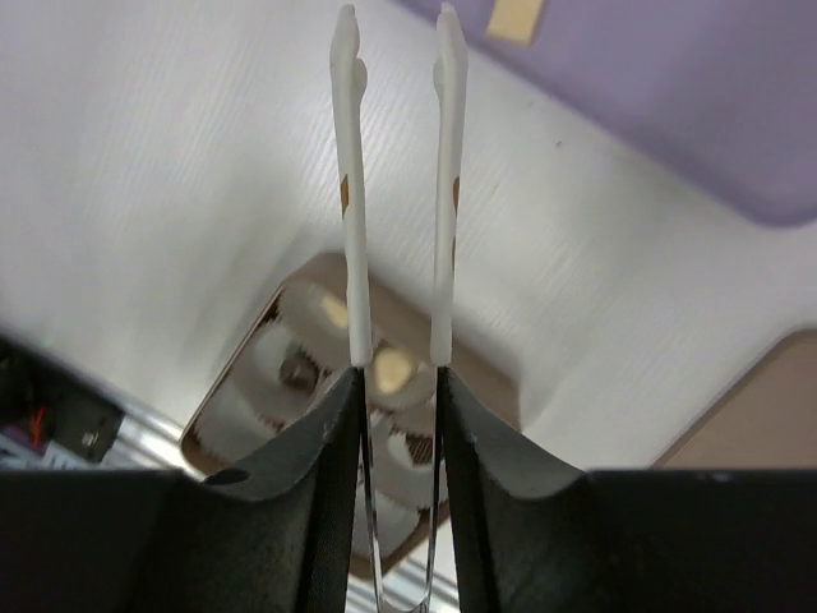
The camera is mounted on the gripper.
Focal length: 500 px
<question>What is the lateral distance, with direction, from the gripper tips to the purple tray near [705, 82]?</question>
<answer>It's 6.7 inches to the right.</answer>
<question>Determine if the end effector, advanced 3 inches along its pointing direction, would still be short of the purple tray.</question>
<answer>Yes</answer>
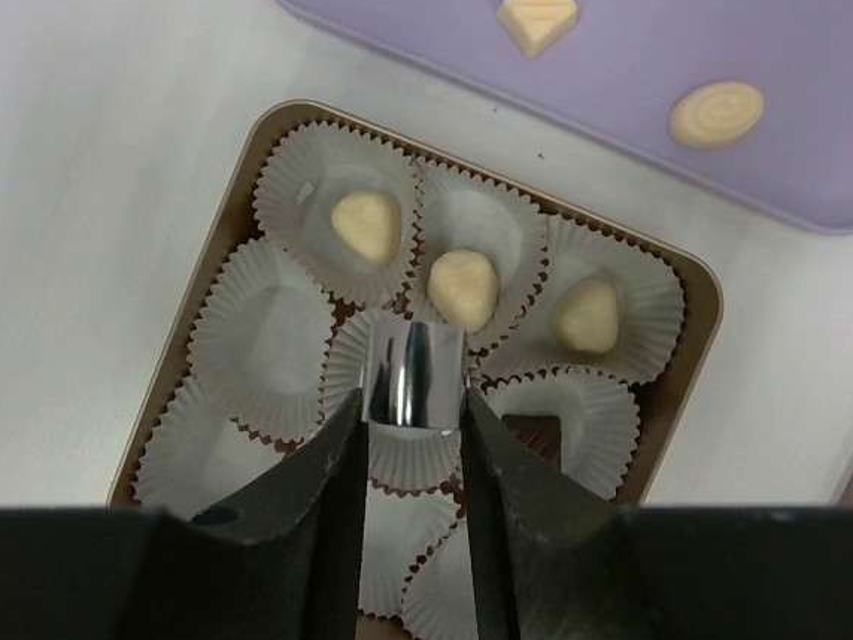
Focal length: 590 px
<question>What is the lateral distance, with direction, from the gripper tips to the purple tray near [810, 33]?</question>
<answer>It's 6.9 inches to the right.</answer>
<question>Determine if the end effector, advanced 10 inches along its pointing direction, would still be short of the purple tray.</question>
<answer>No</answer>
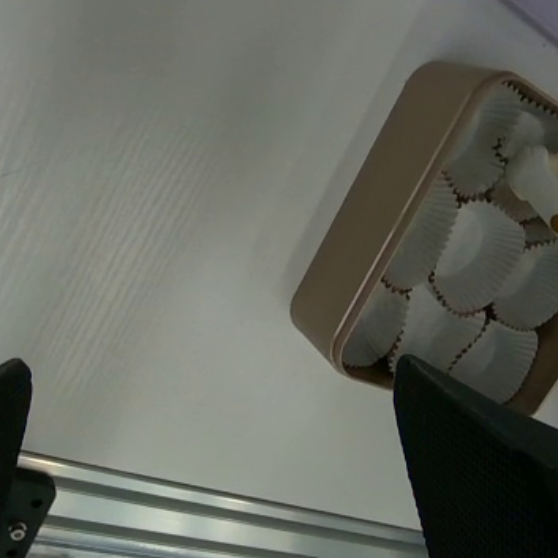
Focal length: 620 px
<question>What is the lateral distance, with direction, from the gripper tips to the tan box near [441, 98]?</question>
<answer>It's 4.8 inches to the right.</answer>
<question>Determine if the end effector, advanced 5 inches along its pointing direction, would still be short of the tan box near [441, 98].</question>
<answer>Yes</answer>
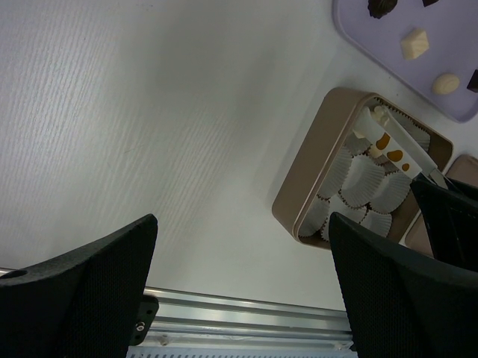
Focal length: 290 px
<question>What is the lateral distance, with direction, from the gripper tips to the tray near [449, 22]?</question>
<answer>It's 10.3 inches to the right.</answer>
<question>Determine if the end effector, advanced 21 inches along its pointing direction, would still be short of the tray near [449, 22].</question>
<answer>No</answer>
